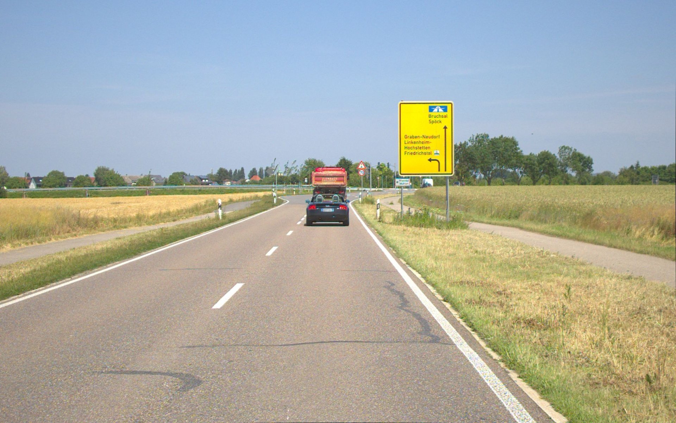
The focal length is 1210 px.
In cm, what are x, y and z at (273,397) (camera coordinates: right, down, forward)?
(-45, 138, 882)

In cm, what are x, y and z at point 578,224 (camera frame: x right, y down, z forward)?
(979, 67, 4864)

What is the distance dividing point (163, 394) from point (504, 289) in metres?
10.2

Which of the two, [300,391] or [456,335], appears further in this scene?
[456,335]

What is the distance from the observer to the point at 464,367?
34.2ft

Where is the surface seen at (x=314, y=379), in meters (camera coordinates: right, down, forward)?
(-0.17, 1.36, 9.64)

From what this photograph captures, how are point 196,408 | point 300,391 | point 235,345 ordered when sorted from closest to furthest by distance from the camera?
point 196,408 → point 300,391 → point 235,345

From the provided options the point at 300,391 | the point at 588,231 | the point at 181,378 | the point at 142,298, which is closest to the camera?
the point at 300,391

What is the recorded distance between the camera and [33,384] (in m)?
9.48

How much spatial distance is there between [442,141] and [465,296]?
3284cm

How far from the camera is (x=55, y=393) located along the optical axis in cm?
908

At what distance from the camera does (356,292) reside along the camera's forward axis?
17.8 m

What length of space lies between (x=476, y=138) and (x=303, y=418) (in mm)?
41640

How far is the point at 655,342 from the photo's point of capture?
509 inches

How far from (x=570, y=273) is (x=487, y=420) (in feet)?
50.5

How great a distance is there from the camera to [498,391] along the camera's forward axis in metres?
9.15

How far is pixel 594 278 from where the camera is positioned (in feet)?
69.5

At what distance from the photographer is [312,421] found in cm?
798

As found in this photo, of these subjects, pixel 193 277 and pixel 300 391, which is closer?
pixel 300 391

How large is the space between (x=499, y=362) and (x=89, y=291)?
30.3 feet

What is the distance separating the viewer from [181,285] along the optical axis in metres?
19.2

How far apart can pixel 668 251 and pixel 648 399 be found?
24.1 metres
